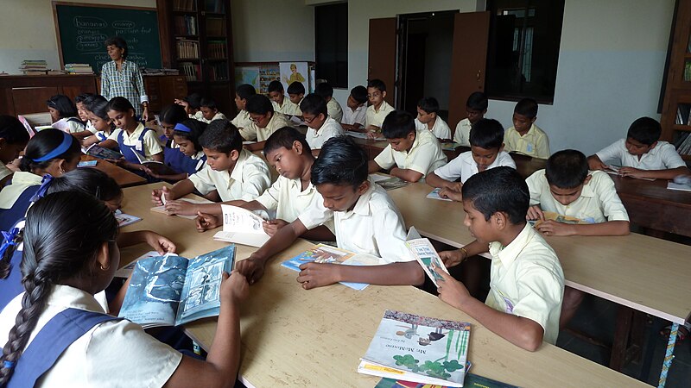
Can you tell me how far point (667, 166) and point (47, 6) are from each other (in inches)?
288

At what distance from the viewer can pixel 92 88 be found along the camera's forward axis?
20.4 feet

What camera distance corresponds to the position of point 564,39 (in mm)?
5453

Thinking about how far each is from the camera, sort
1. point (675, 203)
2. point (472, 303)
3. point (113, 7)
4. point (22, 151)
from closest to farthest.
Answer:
point (472, 303) → point (675, 203) → point (22, 151) → point (113, 7)

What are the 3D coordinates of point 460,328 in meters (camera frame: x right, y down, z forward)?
(0.30, 0.35, 1.18)

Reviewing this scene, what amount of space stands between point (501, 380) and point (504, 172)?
2.17ft

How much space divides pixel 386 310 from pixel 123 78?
479 centimetres

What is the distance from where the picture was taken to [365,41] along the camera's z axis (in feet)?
25.7

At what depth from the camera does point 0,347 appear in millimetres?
913

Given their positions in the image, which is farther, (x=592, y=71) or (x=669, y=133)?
(x=592, y=71)

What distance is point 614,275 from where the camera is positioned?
160cm

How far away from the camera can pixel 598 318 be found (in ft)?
8.12

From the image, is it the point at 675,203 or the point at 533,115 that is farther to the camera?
the point at 533,115

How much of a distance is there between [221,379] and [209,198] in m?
1.90

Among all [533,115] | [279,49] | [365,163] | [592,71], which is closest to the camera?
[365,163]

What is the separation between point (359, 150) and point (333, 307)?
59 cm

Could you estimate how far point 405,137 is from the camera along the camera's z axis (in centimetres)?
298

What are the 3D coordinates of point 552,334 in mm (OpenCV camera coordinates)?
(579, 395, 1285)

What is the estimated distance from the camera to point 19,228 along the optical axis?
1.25 meters

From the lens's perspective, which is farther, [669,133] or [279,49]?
[279,49]

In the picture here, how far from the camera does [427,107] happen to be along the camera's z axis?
435 centimetres

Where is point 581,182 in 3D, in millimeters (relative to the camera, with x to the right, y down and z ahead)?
(1036, -51, 2014)

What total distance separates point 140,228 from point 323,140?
2207mm
